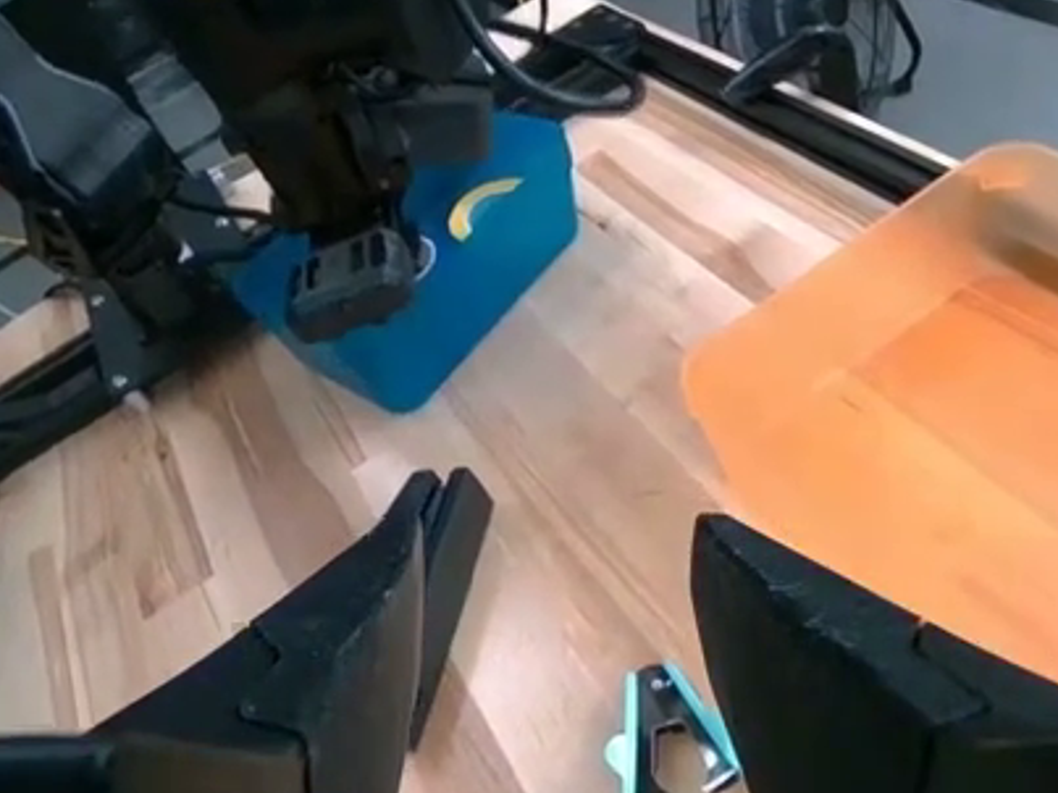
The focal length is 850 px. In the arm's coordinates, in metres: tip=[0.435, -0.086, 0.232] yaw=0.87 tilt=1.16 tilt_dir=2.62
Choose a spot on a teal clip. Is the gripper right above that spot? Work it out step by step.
Teal clip: pixel (678, 733)
Going straight down, the gripper lands: below the image
Gap right in the image ≈ -0.026 m
Gap up in the image ≈ 0.068 m
Image right, in the arm's axes = (cos(yaw), sin(yaw)) = (cos(0.87), sin(0.87)) = (0.645, 0.764)
Image up, in the arm's axes = (-sin(yaw), cos(yaw)) = (-0.764, 0.645)
Move = gap right × image right + gap up × image up = -0.026 × (0.645, 0.764) + 0.068 × (-0.764, 0.645) = (-0.069, 0.024) m
Goal = tip + move = (0.435, -0.086) + (-0.069, 0.024) = (0.366, -0.062) m
Length of the move = √((-0.069)² + 0.024²) = 0.073 m
Lined up (within 0.02 m)? 0.073 ≥ 0.02, so no
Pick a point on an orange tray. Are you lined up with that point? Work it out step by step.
Orange tray: pixel (998, 379)
Going straight down, the gripper lands: below the image
Gap right in the image ≈ 0.133 m
Gap up in the image ≈ 0.200 m
Image right, in the arm's axes = (cos(yaw), sin(yaw)) = (cos(0.87), sin(0.87)) = (0.645, 0.764)
Image up, in the arm's axes = (-sin(yaw), cos(yaw)) = (-0.764, 0.645)
Move = gap right × image right + gap up × image up = 0.133 × (0.645, 0.764) + 0.200 × (-0.764, 0.645) = (-0.067, 0.231) m
Goal = tip + move = (0.435, -0.086) + (-0.067, 0.231) = (0.368, 0.145) m
Length of the move = √((-0.067)² + 0.231²) = 0.241 m
Lined up (within 0.02 m)? 0.241 ≥ 0.02, so no
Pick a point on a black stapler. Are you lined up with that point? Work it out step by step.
Black stapler: pixel (452, 573)
Going straight down, the gripper lands: below the image
Gap right in the image ≈ -0.112 m
Gap up in the image ≈ 0.146 m
Image right, in the arm's axes = (cos(yaw), sin(yaw)) = (cos(0.87), sin(0.87)) = (0.645, 0.764)
Image up, in the arm's axes = (-sin(yaw), cos(yaw)) = (-0.764, 0.645)
Move = gap right × image right + gap up × image up = -0.112 × (0.645, 0.764) + 0.146 × (-0.764, 0.645) = (-0.184, 0.009) m
Goal = tip + move = (0.435, -0.086) + (-0.184, 0.009) = (0.251, -0.077) m
Length of the move = √((-0.184)² + 0.009²) = 0.184 m
Lined up (within 0.02 m)? 0.184 ≥ 0.02, so no
